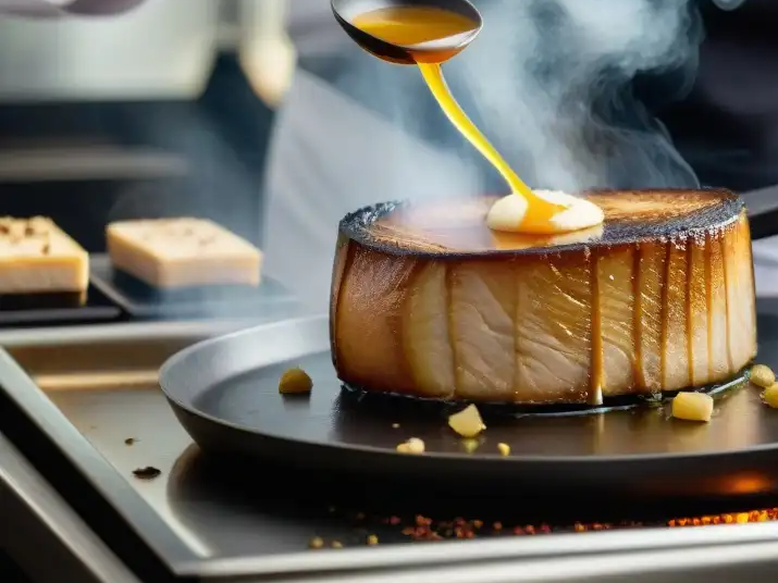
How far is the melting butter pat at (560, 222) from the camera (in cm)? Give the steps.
Opposite edges: (486, 214), (604, 214)
Physical span ≈ 3.6 cm
Apparent span = 604 − 486 = 118 px
Focal length ≈ 2190 px
Depth = focal length × physical span ÷ apparent span = 2190 × 3.6 ÷ 118 = 66.8 cm
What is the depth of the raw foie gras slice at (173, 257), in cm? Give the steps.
Opposite edges: (108, 255), (260, 250)
Physical span ≈ 6.4 cm
Apparent span = √((260 − 108)² + (255 − 250)²) = 152 px
Depth = focal length × physical span ÷ apparent span = 2190 × 6.4 ÷ 152 = 92.2 cm
